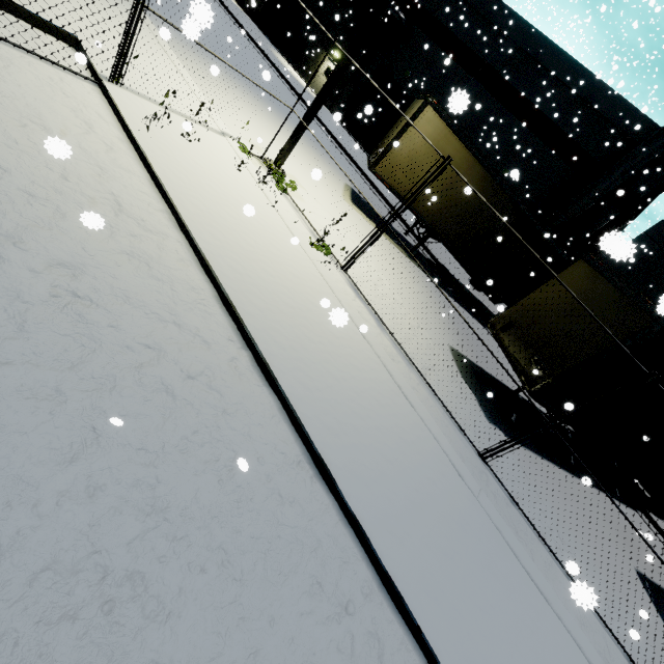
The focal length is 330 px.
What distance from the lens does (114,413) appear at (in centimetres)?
265

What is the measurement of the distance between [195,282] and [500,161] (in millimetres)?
22638

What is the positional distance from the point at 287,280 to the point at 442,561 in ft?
14.3

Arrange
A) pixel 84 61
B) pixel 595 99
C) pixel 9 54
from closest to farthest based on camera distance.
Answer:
pixel 84 61, pixel 9 54, pixel 595 99

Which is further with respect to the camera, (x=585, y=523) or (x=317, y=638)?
(x=585, y=523)

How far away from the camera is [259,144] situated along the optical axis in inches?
386

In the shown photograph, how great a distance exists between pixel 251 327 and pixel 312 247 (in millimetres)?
3760

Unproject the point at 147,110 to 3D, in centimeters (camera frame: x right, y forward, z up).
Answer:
(-326, 588, 392)

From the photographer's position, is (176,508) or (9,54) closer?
(176,508)

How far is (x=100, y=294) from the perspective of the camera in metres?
3.21

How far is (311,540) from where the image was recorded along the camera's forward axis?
10.2 ft

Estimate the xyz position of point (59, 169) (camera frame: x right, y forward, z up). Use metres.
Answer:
(-3.16, 3.85, 1.88)

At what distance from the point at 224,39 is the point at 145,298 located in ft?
63.2

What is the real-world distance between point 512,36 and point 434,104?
1520cm

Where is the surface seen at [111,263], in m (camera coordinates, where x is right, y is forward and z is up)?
(-2.34, 3.52, 0.73)

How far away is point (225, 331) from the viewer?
4031 millimetres

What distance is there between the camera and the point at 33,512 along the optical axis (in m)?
2.02

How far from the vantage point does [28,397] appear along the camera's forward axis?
2340mm

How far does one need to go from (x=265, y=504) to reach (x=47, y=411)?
186 cm

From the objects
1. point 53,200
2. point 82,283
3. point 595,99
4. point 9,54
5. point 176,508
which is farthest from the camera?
point 595,99

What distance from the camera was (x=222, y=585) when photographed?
242cm

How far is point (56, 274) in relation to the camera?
3047 millimetres

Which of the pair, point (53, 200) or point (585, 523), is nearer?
point (53, 200)
